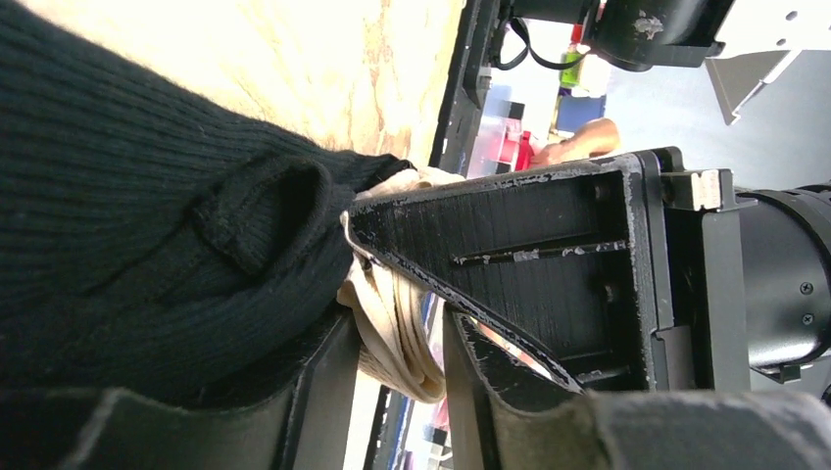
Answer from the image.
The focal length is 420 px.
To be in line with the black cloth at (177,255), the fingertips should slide 3 centimetres to the left.
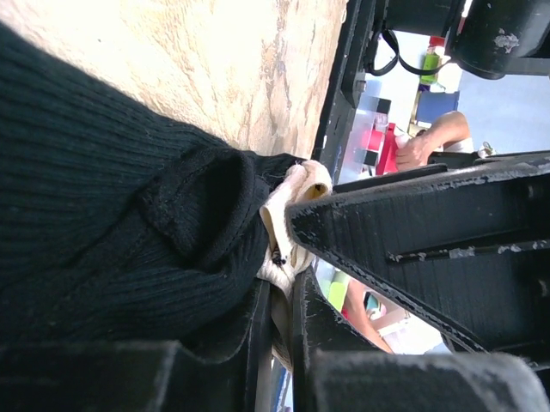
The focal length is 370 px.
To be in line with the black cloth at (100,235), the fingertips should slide 3 centimetres to the left.
